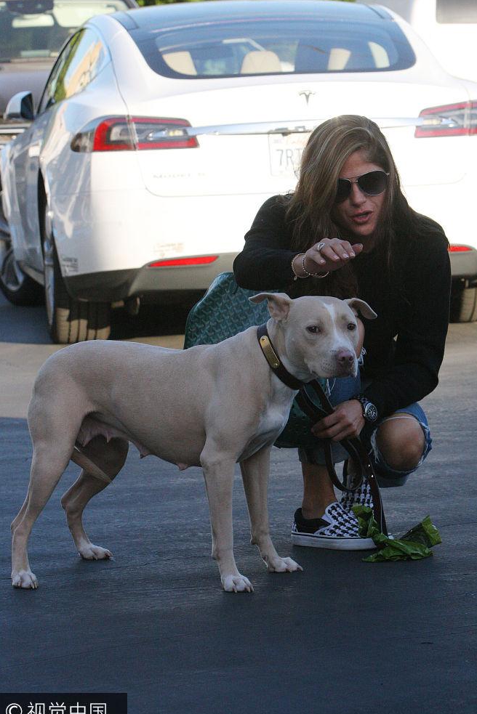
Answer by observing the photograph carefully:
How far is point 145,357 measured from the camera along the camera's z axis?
160 inches

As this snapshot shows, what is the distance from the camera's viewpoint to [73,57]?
8.10 metres

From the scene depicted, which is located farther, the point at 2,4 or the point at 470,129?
the point at 2,4

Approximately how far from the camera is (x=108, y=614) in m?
3.70

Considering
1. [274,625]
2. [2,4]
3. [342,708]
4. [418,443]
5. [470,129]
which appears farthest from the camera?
[2,4]

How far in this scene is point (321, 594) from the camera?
3822 millimetres

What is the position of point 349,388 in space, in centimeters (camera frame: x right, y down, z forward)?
(38, 11, 438)

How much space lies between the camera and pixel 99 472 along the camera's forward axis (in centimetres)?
419

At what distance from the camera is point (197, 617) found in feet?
12.0

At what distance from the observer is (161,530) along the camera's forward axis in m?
4.52

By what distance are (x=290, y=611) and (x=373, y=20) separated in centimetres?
474

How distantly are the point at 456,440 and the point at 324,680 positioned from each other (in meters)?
2.65

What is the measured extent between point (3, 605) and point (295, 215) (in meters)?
1.68

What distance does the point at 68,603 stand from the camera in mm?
3810

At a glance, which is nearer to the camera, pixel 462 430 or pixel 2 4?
pixel 462 430

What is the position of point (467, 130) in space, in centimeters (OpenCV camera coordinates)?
(126, -125, 697)

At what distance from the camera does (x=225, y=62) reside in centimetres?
707

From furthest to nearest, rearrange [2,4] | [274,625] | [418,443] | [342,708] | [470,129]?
[2,4] → [470,129] → [418,443] → [274,625] → [342,708]

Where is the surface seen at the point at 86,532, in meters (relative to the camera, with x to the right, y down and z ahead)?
(-0.54, 0.63, 4.53)

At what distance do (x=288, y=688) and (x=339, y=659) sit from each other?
235 mm

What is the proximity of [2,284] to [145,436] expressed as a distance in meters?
6.28

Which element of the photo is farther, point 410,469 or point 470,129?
point 470,129

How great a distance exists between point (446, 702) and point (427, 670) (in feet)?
0.65
